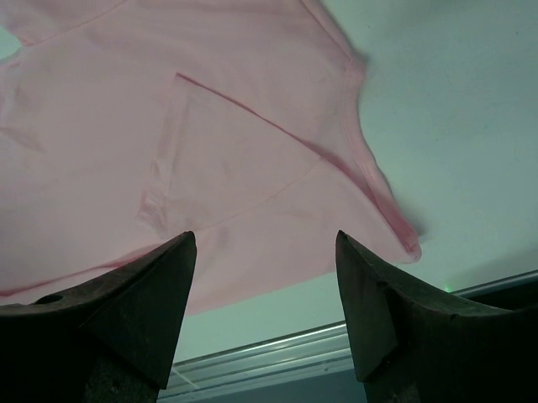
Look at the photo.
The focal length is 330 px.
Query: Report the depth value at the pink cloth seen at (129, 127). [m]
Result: 0.288
